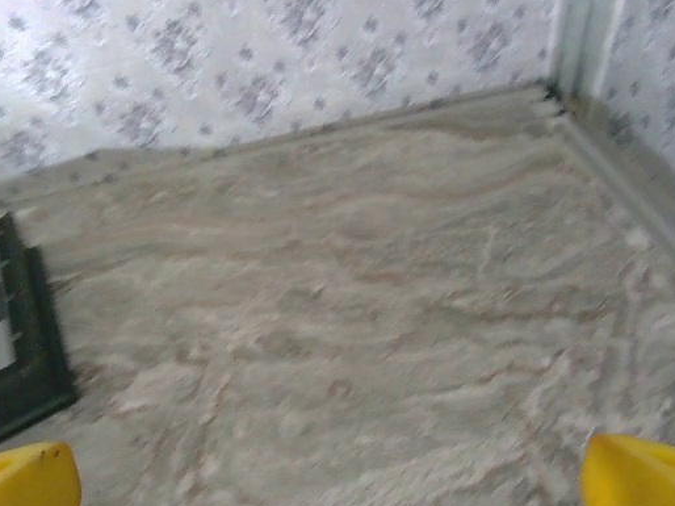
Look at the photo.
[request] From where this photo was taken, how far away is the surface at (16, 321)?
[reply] It's 32.7 centimetres away.
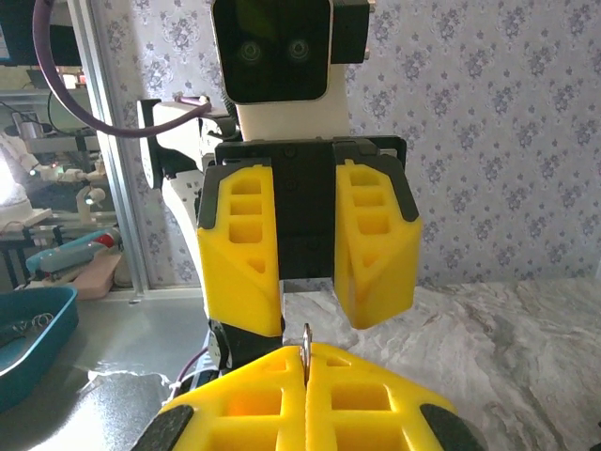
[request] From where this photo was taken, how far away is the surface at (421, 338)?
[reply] It's 59.4 centimetres away.
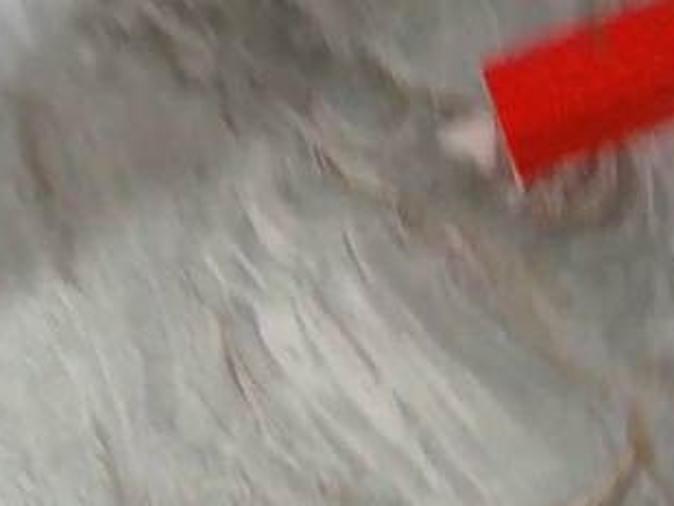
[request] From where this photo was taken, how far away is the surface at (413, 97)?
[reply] It's 31.5 centimetres away.
